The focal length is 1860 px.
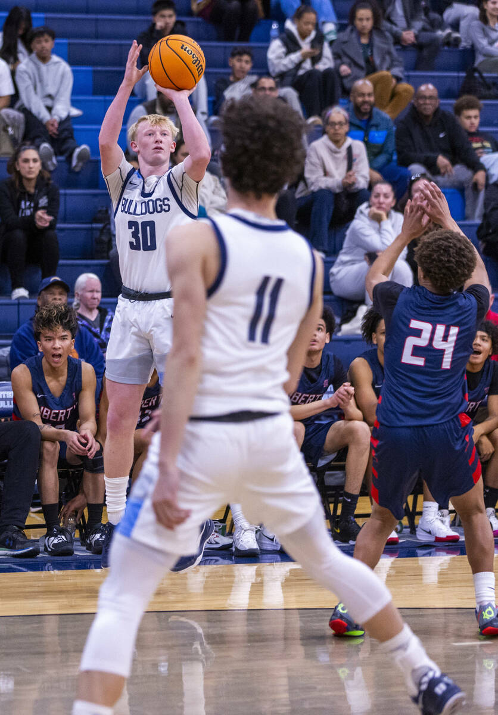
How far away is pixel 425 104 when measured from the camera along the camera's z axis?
64.8ft

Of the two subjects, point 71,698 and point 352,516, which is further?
point 352,516

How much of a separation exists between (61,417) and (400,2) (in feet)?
44.4

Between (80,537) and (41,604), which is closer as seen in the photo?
(41,604)

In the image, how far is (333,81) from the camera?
20609 millimetres

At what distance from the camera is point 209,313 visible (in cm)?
490

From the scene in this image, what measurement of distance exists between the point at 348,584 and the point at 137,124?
4.37 m

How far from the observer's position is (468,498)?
302 inches

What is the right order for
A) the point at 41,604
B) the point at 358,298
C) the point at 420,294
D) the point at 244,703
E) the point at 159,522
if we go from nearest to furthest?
the point at 159,522 < the point at 244,703 < the point at 420,294 < the point at 41,604 < the point at 358,298

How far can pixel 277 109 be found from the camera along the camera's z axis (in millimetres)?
4977

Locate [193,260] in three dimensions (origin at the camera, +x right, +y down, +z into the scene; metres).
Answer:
(-0.14, -0.25, 4.72)

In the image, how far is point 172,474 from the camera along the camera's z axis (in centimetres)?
472

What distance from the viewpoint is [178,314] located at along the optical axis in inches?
187

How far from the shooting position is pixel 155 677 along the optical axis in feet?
22.7

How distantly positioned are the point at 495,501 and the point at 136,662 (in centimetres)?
564

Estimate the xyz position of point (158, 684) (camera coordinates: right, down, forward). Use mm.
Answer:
(-328, 1189, 6742)

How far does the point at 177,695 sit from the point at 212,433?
1.99 m

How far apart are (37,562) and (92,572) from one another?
507 millimetres

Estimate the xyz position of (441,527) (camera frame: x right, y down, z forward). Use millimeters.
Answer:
(1231, 1090, 11891)

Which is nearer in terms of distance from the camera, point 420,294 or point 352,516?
point 420,294

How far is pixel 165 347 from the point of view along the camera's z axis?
28.7 ft

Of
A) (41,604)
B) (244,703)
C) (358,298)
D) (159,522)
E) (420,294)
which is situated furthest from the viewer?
(358,298)

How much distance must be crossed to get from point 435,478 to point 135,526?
9.56 feet
